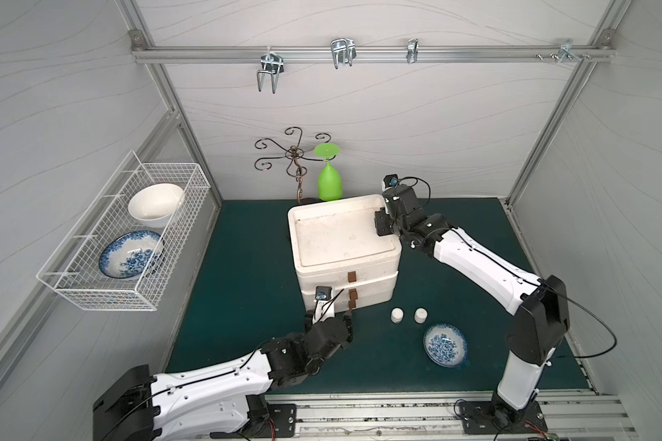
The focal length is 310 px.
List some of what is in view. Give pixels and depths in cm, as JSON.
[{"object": "white wire basket", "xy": [125, 252], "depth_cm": 65.4}, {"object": "blue patterned bowl in basket", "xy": [125, 256], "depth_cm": 65.5}, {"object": "white bowl in basket", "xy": [152, 207], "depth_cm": 74.2}, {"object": "blue white patterned bowl", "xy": [446, 346], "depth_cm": 86.1}]
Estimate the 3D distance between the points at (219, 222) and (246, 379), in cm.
80.2
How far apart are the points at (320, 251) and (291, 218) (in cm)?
12.4
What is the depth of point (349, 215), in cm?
86.9
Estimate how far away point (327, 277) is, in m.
0.76
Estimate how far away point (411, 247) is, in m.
0.63
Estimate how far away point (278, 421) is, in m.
0.74
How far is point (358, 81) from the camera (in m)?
0.92
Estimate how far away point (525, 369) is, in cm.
55.2
